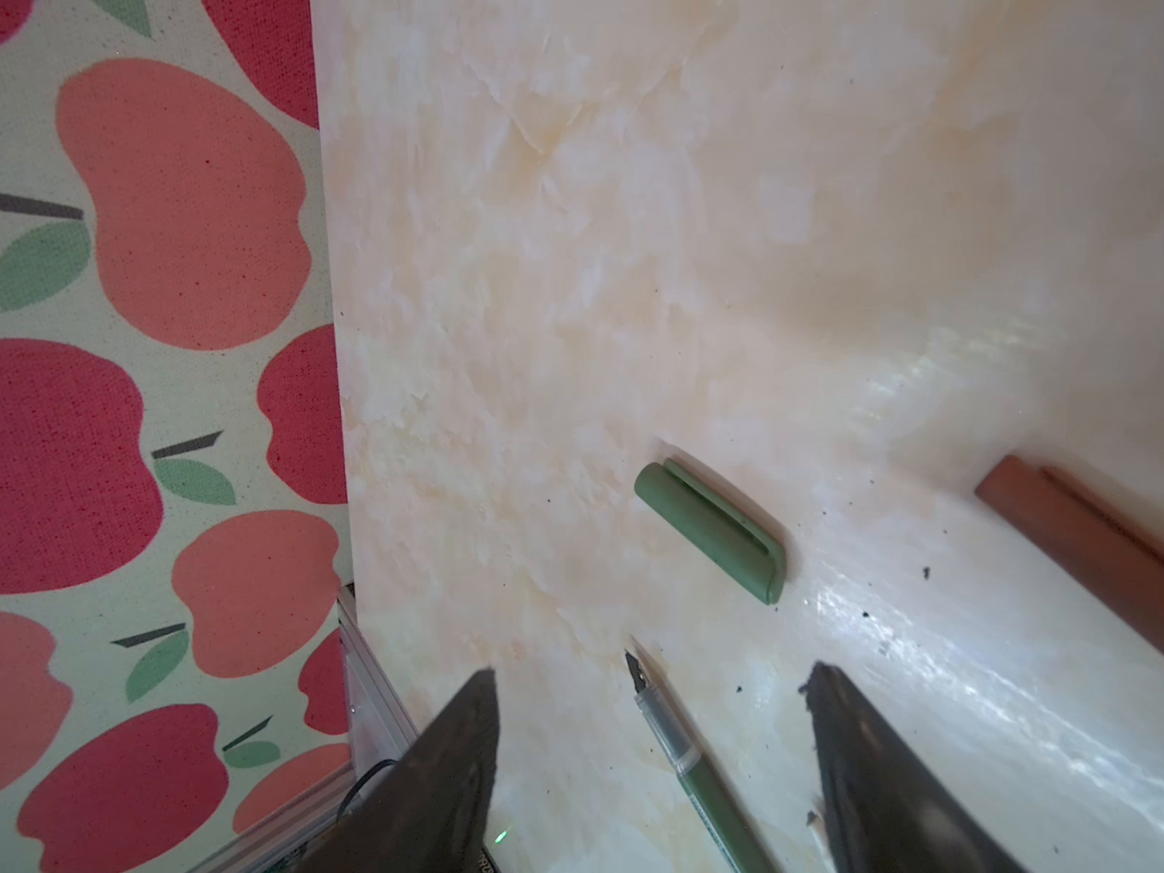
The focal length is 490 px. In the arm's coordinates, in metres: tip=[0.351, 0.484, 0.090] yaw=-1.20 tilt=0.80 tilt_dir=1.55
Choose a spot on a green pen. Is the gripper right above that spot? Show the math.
Green pen: at (707, 792)
Going straight down, the gripper lands at: (810, 562)
Offset right in the picture ~ -0.032 m
Offset up in the picture ~ -0.095 m
Picture right, in the arm's axes = (cos(yaw), sin(yaw)) = (cos(-1.20), sin(-1.20)) = (0.362, -0.932)
Picture up, in the arm's axes = (-sin(yaw), cos(yaw)) = (0.932, 0.362)
Move = offset right * picture right + offset up * picture up = -0.032 * (0.362, -0.932) + (-0.095) * (0.932, 0.362) = (-0.100, -0.005) m
Goal = tip + move = (0.351, 0.484) + (-0.100, -0.005) = (0.251, 0.479) m
Length of the move = sqrt((-0.100)**2 + (-0.005)**2) = 0.100 m
Lined up (within 0.02 m)? 0.100 >= 0.02, so no
